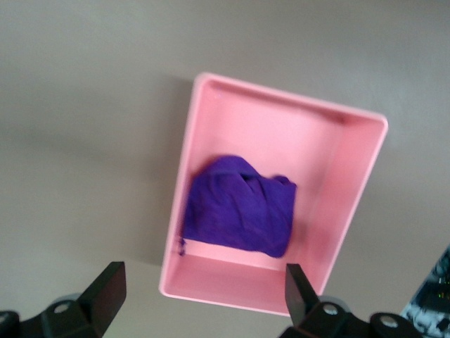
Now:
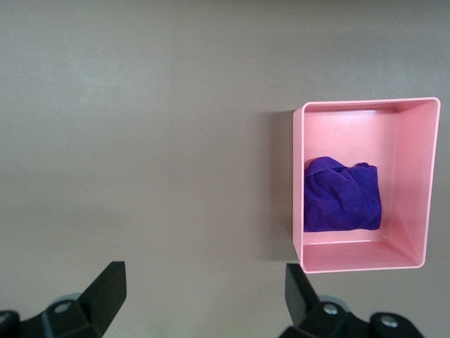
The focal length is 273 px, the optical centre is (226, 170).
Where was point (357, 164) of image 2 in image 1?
[275, 176]
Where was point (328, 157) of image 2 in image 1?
[241, 157]
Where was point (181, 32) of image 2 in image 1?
out of view
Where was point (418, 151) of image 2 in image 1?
[347, 180]
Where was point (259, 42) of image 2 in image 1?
out of view
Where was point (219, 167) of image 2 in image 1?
[97, 133]
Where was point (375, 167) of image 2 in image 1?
[294, 186]
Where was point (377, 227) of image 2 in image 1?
[281, 255]
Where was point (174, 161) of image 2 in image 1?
[34, 109]
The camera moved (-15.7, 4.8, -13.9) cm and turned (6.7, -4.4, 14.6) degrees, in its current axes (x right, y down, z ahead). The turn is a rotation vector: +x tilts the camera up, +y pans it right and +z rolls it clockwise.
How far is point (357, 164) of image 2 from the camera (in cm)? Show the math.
In image 1: (275, 176)
Lens distortion: small
With the camera's turn undone = (275, 176) rotated by (-6.7, 4.4, -14.6) degrees = (301, 193)
Disparity in x = 301 - 357 = -56 px
Pixels from centre = 301 - 226 = 75 px
Depth = (focal length * move right - pixels from centre * move ahead) / disparity = (273 * (-15.7) - 75 * (-13.9)) / (-56) = (-4286.1 - (-1042.5)) / (-56) = -3243.6 / (-56) = 57.9 cm
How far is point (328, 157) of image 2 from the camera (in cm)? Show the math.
In image 1: (241, 157)
Lens distortion: small
With the camera's turn undone = (241, 157) rotated by (-6.7, 4.4, -14.6) degrees = (262, 183)
Disparity in x = 262 - 328 = -66 px
Pixels from centre = 262 - 226 = 36 px
Depth = (focal length * move right - pixels from centre * move ahead) / disparity = (273 * (-15.7) - 36 * (-13.9)) / (-66) = (-4286.1 - (-500.4)) / (-66) = -3785.7 / (-66) = 57.4 cm
